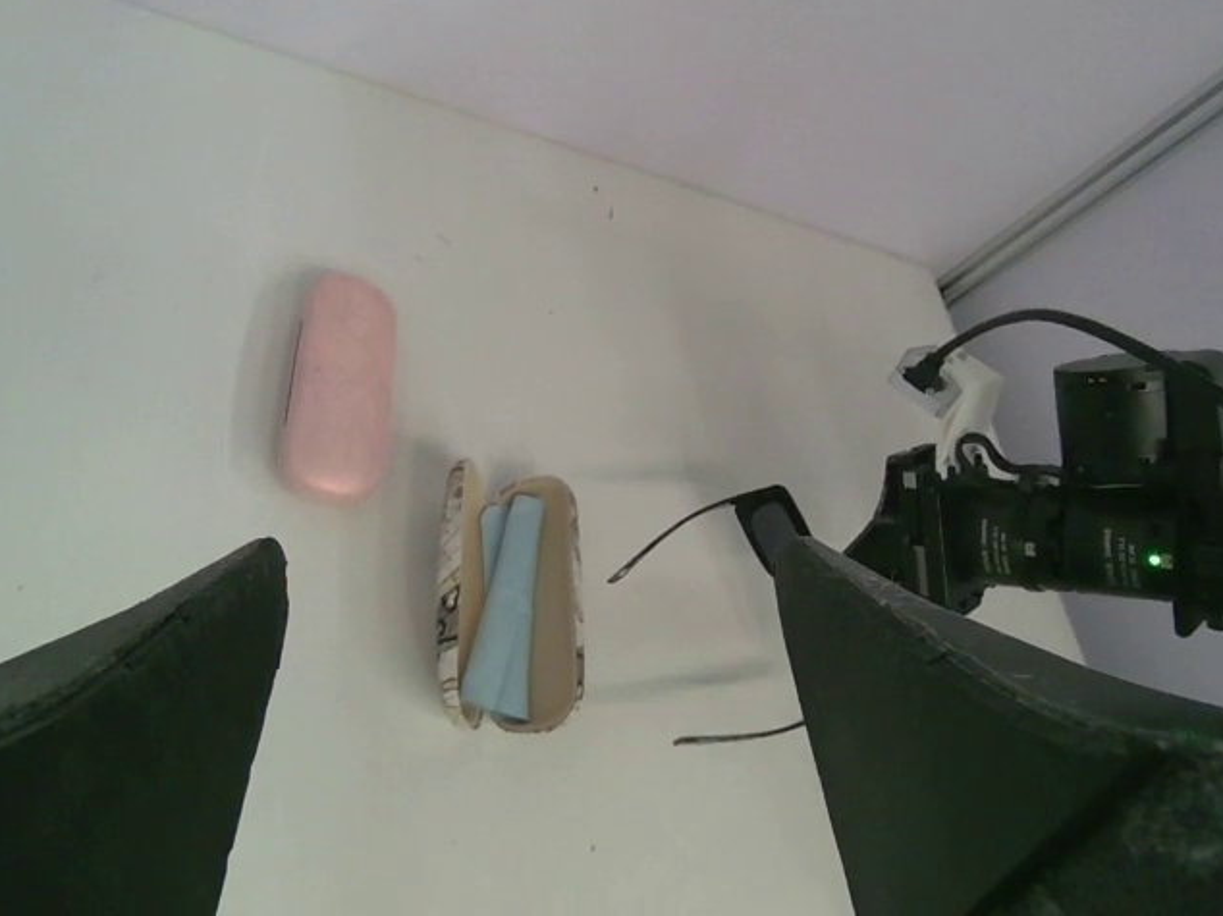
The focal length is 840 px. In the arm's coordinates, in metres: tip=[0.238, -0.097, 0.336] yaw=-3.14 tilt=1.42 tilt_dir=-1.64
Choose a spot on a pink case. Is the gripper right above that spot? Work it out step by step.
Pink case: pixel (340, 404)
Where the gripper would land: (238, 799)
Error right in the image ≈ 0.015 m
Error up in the image ≈ 0.214 m
Image right, in the arm's axes = (cos(yaw), sin(yaw)) = (cos(-3.14), sin(-3.14)) = (-1.000, -0.002)
Image up, in the arm's axes = (-sin(yaw), cos(yaw)) = (0.002, -1.000)
Move = error right × image right + error up × image up = 0.015 × (-1.000, -0.002) + 0.214 × (0.002, -1.000) = (-0.015, -0.214) m
Goal = tip + move = (0.238, -0.097) + (-0.015, -0.214) = (0.223, -0.311) m
Distance to move = √((-0.015)² + (-0.214)²) = 0.215 m
Lined up (within 0.02 m)? 0.215 ≥ 0.02, so no
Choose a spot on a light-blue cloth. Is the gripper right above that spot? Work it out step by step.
Light-blue cloth: pixel (498, 660)
Where the gripper would land: (238, 799)
Error right in the image ≈ 0.129 m
Error up in the image ≈ 0.082 m
Image right, in the arm's axes = (cos(yaw), sin(yaw)) = (cos(-3.14), sin(-3.14)) = (-1.000, -0.002)
Image up, in the arm's axes = (-sin(yaw), cos(yaw)) = (0.002, -1.000)
Move = error right × image right + error up × image up = 0.129 × (-1.000, -0.002) + 0.082 × (0.002, -1.000) = (-0.129, -0.082) m
Goal = tip + move = (0.238, -0.097) + (-0.129, -0.082) = (0.109, -0.179) m
Distance to move = √((-0.129)² + (-0.082)²) = 0.153 m
Lined up (within 0.02 m)? 0.153 ≥ 0.02, so no
